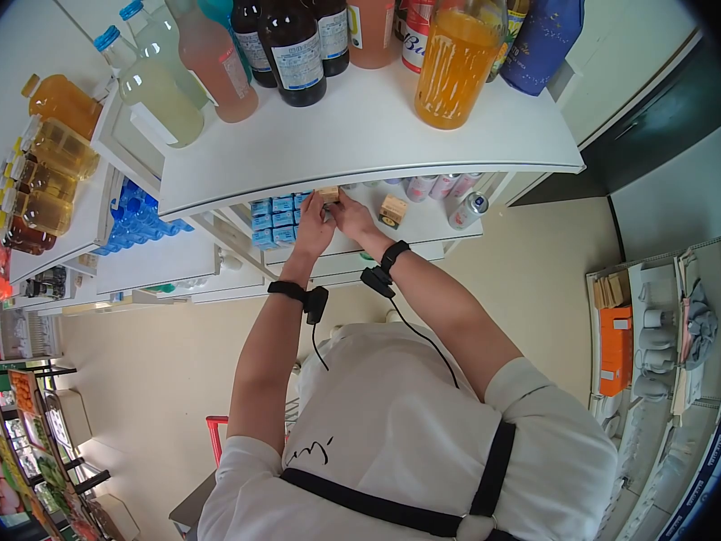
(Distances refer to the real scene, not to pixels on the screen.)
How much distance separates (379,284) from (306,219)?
0.194 meters

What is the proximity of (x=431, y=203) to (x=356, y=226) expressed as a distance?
0.283 m

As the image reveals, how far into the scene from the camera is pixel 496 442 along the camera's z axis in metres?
0.197

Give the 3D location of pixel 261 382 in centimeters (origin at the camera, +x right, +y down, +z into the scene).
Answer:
(-14.6, 16.7, 37.1)

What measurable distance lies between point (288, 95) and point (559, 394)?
1.500 feet

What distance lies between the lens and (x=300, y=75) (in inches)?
9.44

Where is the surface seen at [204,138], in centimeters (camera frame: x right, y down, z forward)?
(-20.0, -17.2, 29.0)

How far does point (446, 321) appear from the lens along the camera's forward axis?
0.410m

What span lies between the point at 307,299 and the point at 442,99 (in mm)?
398

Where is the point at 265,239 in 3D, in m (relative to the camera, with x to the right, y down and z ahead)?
(-0.222, -0.072, 0.621)

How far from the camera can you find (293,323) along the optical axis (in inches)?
18.21

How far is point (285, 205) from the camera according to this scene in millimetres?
631

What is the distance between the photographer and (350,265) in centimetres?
138.8

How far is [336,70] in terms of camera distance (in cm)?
30.4

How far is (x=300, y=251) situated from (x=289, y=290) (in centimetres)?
7.7

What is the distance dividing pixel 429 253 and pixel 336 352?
73.2cm

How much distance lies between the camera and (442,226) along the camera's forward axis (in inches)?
27.70

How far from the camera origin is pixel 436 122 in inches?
11.27
